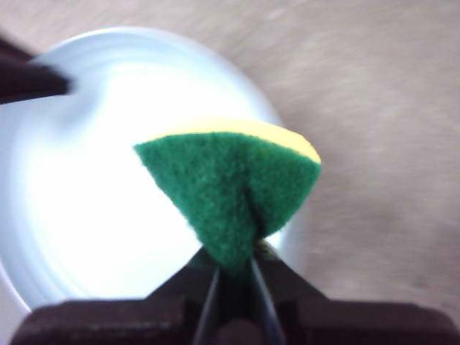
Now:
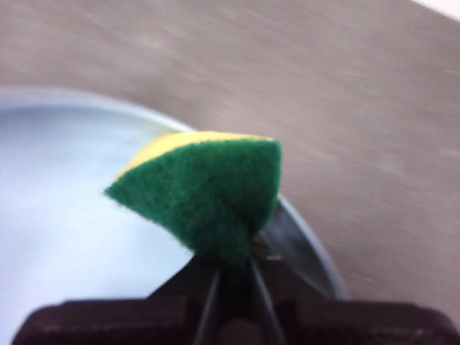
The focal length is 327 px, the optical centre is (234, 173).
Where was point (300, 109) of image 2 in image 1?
[435, 68]
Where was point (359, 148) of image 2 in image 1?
out of view
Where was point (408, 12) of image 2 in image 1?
out of view
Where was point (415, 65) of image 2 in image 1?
out of view
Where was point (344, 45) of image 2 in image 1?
out of view
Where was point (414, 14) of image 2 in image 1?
out of view
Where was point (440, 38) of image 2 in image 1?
out of view
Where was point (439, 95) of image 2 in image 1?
out of view
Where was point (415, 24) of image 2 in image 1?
out of view
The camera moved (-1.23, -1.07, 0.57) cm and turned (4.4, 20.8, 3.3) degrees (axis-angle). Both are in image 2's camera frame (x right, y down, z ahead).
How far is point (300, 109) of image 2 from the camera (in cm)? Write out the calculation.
Match in image 1: (435, 68)
Lens distortion: small
Without the rotation = (435, 68) rotated by (-4.4, -20.8, -3.3) degrees = (289, 100)
Shift in x = 289 - 300 = -11 px
Pixels from centre = 289 - 234 = 55 px
Depth = (focal length · move right - pixels from centre · move ahead) / shift = (327 · (-1.23) - 55 · 0.57) / (-11) = (-402.21 - 31.35) / (-11) = -433.56 / (-11) = 39.4 cm
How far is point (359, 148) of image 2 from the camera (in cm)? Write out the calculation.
Match in image 1: out of view, so can't triangulate
Estimated depth ≈ 37.4 cm
